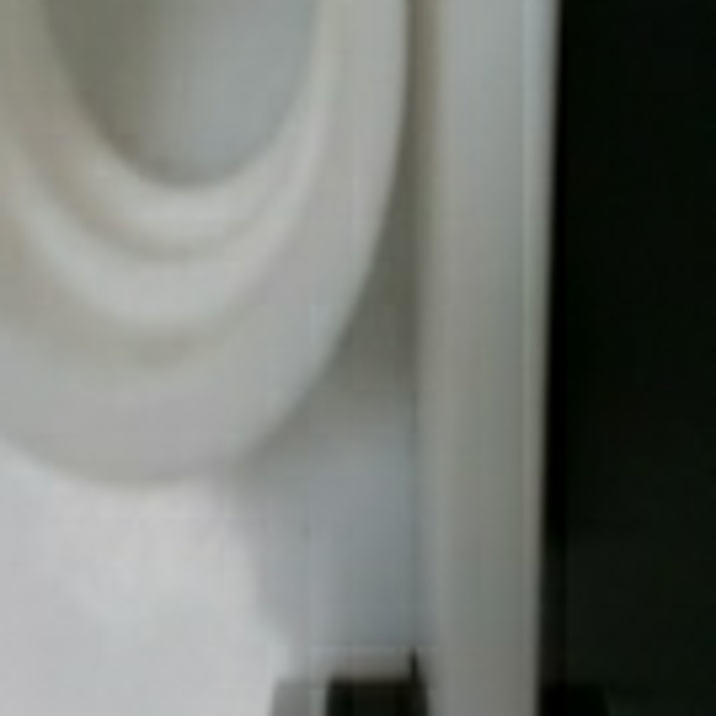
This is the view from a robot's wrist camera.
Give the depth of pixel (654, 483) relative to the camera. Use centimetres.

Around 9.8 cm.

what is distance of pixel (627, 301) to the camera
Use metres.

That's 0.093 m.

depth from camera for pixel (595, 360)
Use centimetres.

Looks like 9.4 cm.

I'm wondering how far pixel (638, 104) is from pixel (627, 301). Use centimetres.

Somewhere around 1.3 cm.

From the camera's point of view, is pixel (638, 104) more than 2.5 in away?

Yep

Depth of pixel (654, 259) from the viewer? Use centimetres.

About 9.2 cm from the camera.

